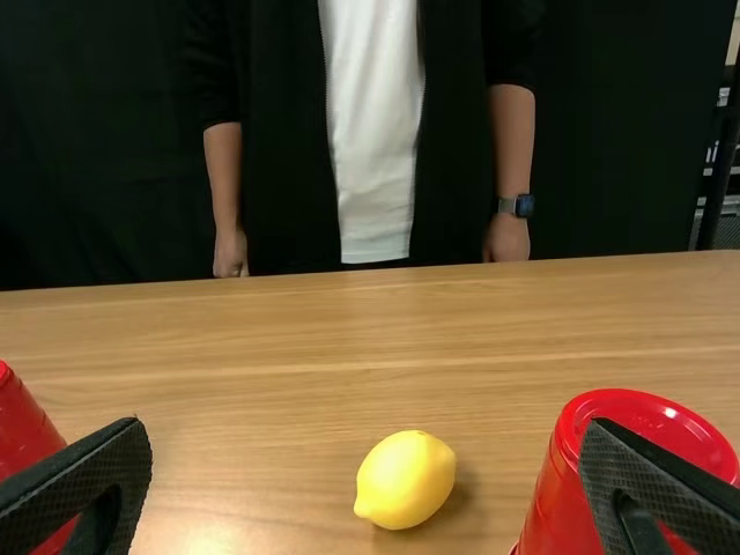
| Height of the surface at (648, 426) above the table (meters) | 0.117 |
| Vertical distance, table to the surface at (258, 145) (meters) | 0.181 |
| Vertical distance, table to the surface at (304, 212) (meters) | 0.083 |
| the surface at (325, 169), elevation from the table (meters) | 0.142 |
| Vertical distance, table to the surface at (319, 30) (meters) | 0.311 |
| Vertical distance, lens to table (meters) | 0.255 |
